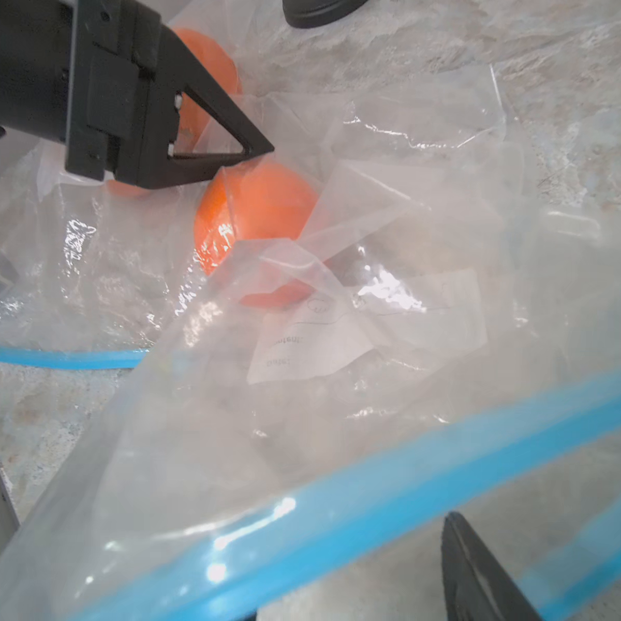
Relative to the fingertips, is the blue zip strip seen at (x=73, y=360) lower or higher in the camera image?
higher
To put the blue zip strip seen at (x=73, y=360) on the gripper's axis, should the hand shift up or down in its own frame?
down
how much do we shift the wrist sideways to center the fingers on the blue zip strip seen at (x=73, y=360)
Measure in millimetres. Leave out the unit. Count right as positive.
-218
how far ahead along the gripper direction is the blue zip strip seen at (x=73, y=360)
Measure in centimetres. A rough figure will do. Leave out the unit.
16
